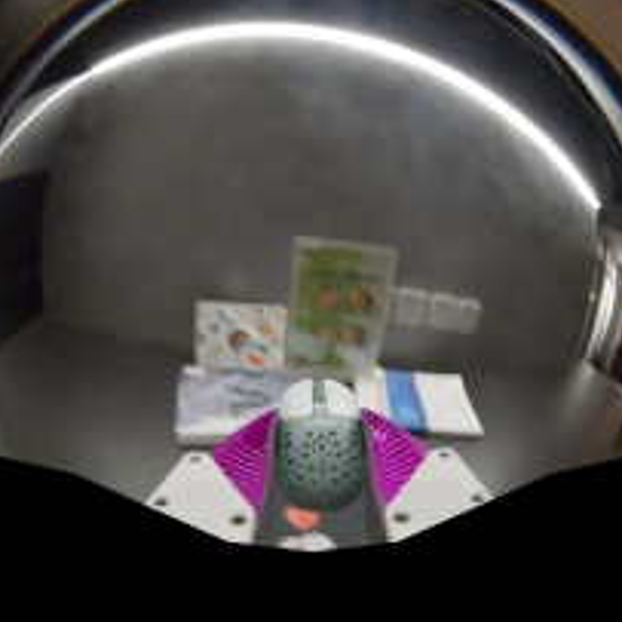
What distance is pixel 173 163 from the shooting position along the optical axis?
0.512 meters

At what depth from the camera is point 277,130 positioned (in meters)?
0.517

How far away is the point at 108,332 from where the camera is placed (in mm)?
615

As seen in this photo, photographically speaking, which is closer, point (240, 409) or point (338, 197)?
point (240, 409)

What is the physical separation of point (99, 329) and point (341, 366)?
2.321 ft

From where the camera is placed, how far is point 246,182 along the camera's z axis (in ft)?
1.801

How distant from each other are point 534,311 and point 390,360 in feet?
2.041

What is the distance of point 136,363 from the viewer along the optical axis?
0.535 m

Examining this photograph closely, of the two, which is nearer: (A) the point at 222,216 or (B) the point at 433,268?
(A) the point at 222,216

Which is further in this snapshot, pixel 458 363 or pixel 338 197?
pixel 458 363

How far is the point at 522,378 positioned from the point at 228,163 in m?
1.187

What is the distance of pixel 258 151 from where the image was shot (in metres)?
0.529

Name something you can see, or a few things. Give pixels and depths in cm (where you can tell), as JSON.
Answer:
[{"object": "grey-green mouse", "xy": [314, 458]}, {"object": "pale desk", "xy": [93, 396], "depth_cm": 37.6}, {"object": "printed booklet", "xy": [228, 402], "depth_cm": 47.0}]

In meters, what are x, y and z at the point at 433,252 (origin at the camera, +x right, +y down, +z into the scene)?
(0.319, -0.151, 0.636)

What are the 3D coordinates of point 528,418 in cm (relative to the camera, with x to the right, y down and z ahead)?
(61.8, 30.8, 51.5)

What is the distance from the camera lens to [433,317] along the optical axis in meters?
0.680

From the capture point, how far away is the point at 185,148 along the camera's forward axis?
50.4 centimetres

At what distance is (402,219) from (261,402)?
20.73 inches
